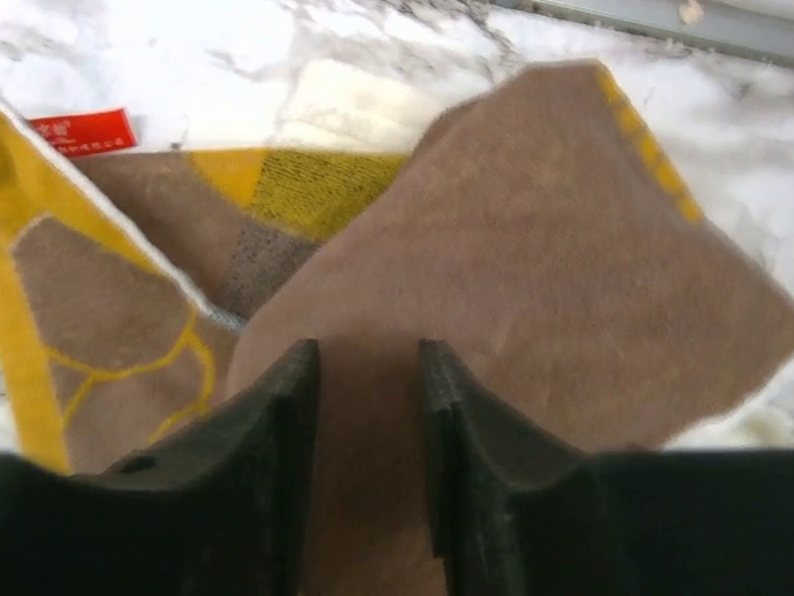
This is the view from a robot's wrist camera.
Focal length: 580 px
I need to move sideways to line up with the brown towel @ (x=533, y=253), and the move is 4.8 centimetres right.
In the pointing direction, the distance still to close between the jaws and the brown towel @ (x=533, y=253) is 3.5 centimetres.
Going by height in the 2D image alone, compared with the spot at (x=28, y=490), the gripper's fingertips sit higher.
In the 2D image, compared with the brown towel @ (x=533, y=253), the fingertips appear lower.
